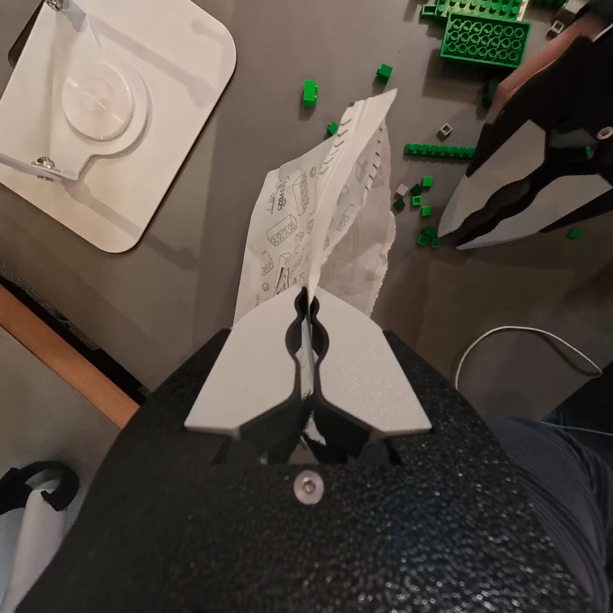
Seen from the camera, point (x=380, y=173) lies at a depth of 5 in.
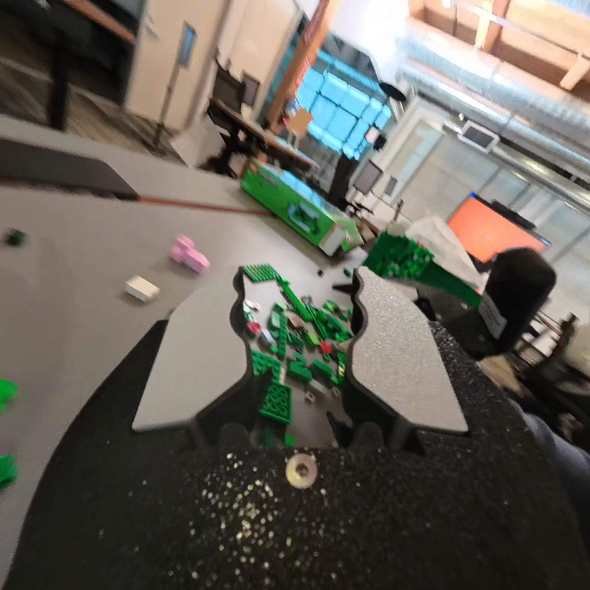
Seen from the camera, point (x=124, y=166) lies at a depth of 16 in.
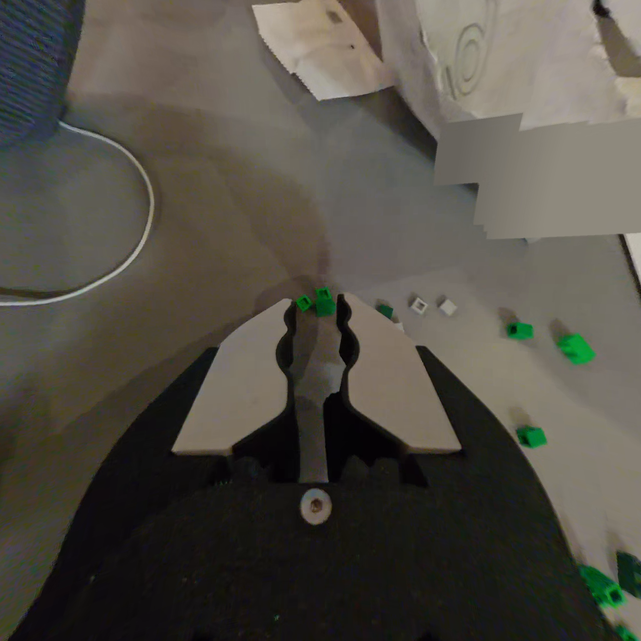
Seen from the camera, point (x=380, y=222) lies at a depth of 7 in.
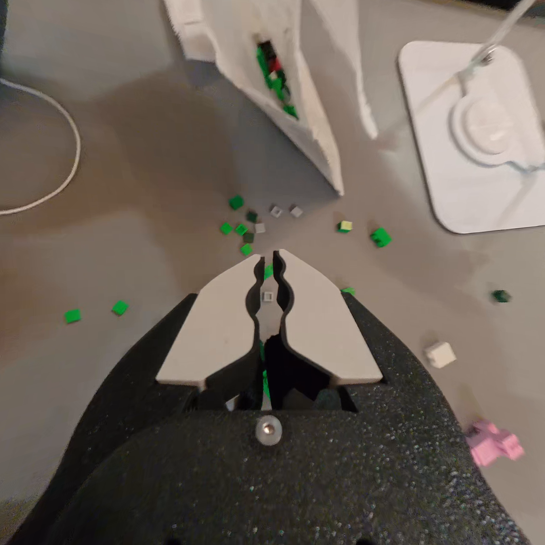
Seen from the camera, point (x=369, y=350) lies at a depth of 3 in.
